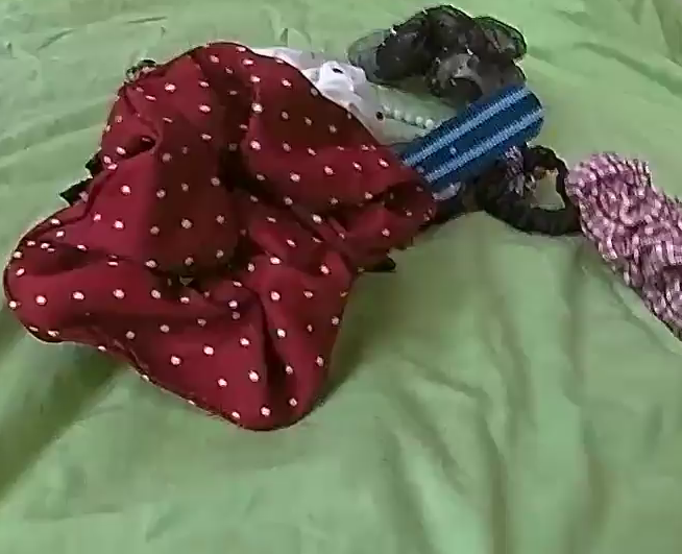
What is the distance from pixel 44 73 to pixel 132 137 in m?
0.208

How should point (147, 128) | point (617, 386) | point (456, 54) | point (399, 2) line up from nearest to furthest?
point (147, 128) < point (617, 386) < point (456, 54) < point (399, 2)

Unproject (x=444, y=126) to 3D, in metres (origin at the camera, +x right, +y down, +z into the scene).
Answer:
(0.038, -0.053, 0.220)

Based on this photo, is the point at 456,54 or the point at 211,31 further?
the point at 211,31

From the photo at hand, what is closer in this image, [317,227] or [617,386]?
[317,227]

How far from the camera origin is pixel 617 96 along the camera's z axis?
1.554ft

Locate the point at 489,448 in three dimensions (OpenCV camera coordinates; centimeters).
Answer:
(3.5, 3.7, 14.2)

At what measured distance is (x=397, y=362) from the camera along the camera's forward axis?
16.2cm

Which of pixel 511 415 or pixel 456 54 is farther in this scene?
pixel 456 54

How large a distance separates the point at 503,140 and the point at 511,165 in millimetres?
59

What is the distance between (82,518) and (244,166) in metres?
0.084

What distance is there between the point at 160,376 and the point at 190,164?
46 millimetres

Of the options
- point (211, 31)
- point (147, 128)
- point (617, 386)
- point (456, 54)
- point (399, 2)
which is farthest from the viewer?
point (399, 2)

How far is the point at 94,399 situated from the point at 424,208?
0.095 m

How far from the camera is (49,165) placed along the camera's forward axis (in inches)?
8.45

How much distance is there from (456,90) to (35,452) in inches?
11.26

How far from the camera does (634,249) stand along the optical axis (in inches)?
8.55

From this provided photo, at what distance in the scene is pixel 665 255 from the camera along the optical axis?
20.7 cm

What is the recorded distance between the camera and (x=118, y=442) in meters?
0.121

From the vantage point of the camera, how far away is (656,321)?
0.218 metres

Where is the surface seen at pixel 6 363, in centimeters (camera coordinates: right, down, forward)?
(-7.4, 1.8, 12.9)

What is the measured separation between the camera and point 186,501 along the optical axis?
0.112 meters

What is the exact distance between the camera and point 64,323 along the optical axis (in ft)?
0.406
